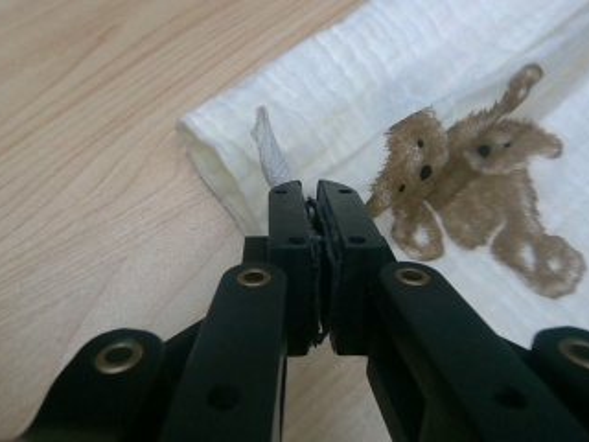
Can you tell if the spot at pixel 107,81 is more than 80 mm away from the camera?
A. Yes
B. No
A. Yes
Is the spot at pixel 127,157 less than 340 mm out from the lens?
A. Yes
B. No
A. Yes
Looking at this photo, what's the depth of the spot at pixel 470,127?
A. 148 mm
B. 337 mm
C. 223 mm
A. 148 mm
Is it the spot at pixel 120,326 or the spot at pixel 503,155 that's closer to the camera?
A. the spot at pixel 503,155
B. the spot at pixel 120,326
B. the spot at pixel 120,326
